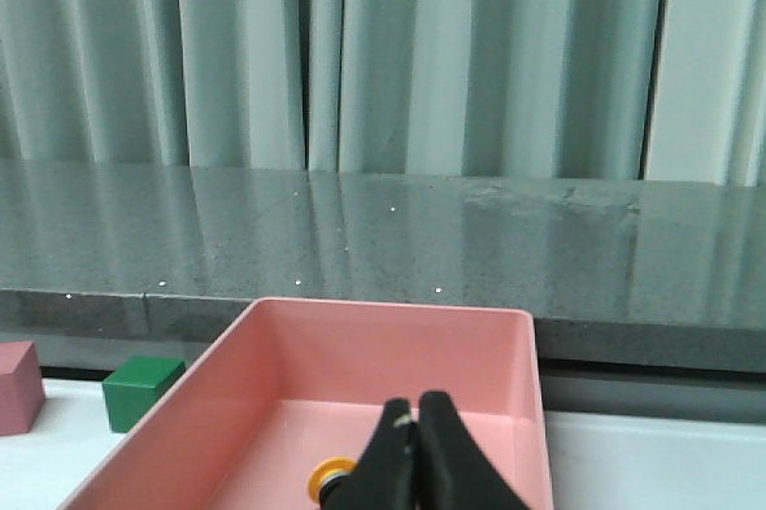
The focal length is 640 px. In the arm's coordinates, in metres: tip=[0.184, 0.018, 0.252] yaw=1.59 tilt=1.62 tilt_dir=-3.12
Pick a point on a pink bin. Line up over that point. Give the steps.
Pink bin: at (197, 498)
Going straight down, the gripper lands: below the picture
Gap right in the picture ≈ -0.147 m
Gap up in the picture ≈ 0.270 m
Picture right, in the arm's axes = (cos(yaw), sin(yaw)) = (cos(1.59), sin(1.59)) = (-0.019, 1.000)
Picture up, in the arm's axes = (-sin(yaw), cos(yaw)) = (-1.000, -0.019)
Move = gap right * picture right + gap up * picture up = -0.147 * (-0.019, 1.000) + 0.270 * (-1.000, -0.019) = (-0.267, -0.152) m
Goal = tip + move = (0.184, 0.018) + (-0.267, -0.152) = (-0.083, -0.134) m
Length of the move = sqrt((-0.267)^2 + (-0.152)^2) = 0.307 m
Already lined up (within 0.02 m)? 0.307 >= 0.02, so no
